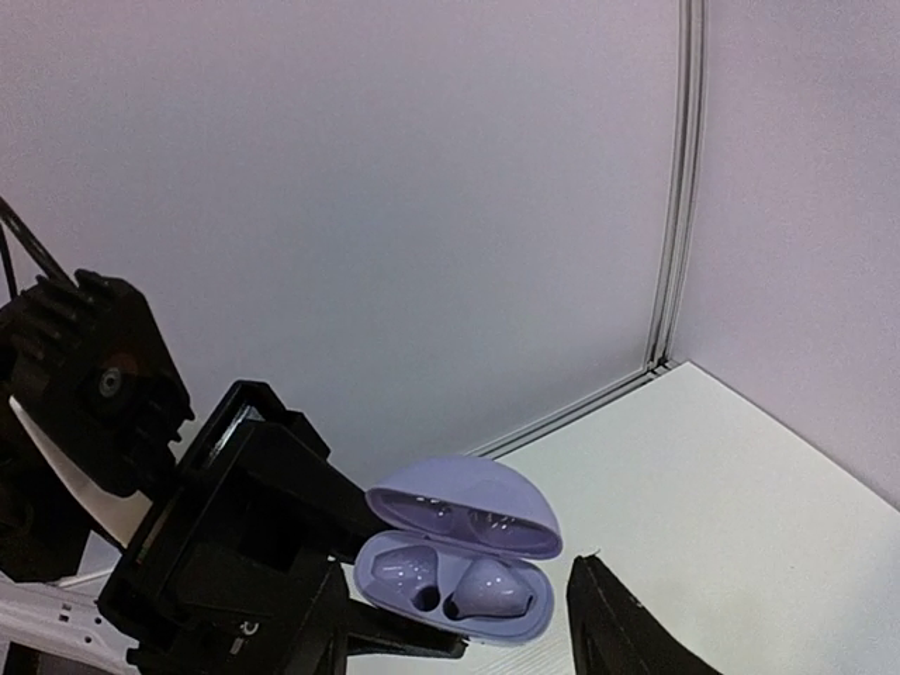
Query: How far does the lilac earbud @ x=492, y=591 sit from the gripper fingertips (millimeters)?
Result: Looks like 8mm.
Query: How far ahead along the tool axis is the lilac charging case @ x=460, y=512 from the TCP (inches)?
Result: Something like 0.7in.
